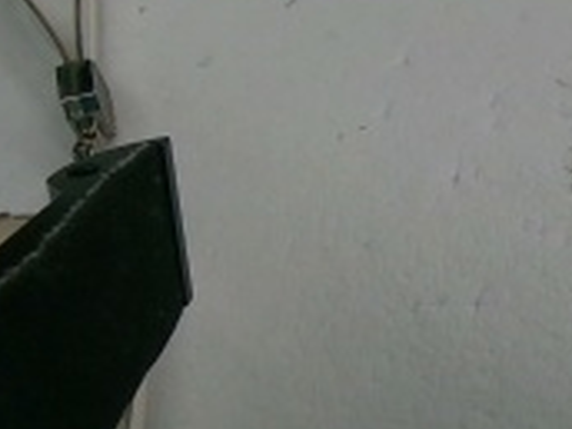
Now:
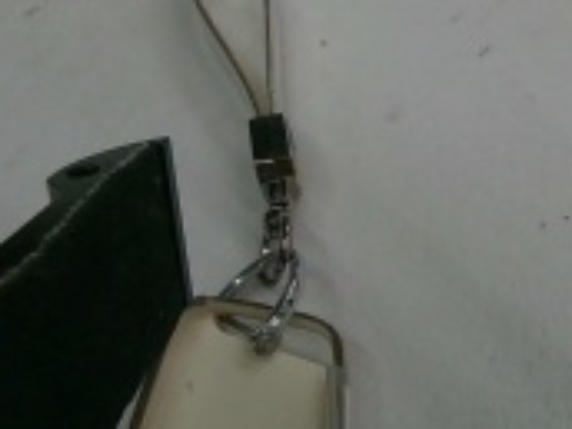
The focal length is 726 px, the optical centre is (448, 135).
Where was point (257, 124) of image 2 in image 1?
[64, 70]
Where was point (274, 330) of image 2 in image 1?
hidden
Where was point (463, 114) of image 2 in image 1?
[271, 54]
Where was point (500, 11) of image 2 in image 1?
out of view
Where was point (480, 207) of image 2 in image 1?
[284, 128]
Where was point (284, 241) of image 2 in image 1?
hidden
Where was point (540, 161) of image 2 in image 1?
[340, 85]
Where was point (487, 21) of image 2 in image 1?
out of view
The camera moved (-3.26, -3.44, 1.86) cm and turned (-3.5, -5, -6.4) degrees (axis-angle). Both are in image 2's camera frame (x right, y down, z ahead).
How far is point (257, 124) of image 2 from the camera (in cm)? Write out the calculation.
Match in image 1: (64, 70)
Lens distortion: small
Without the rotation = (64, 70) rotated by (3.5, 5, 6.4) degrees = (150, -9)
Disparity in y = -9 - 124 = -133 px
Pixels from centre = -9 - 135 = -144 px
Depth = (focal length * move down - pixels from centre * move ahead) / disparity = (726 * (-3.44) - (-144) * 1.86) / (-133) = (-2497.44 - (-267.84)) / (-133) = -2229.6 / (-133) = 16.8 cm
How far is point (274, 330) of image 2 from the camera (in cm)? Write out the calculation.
Match in image 1: hidden, so can't triangulate
Depth by eye: about 14.5 cm
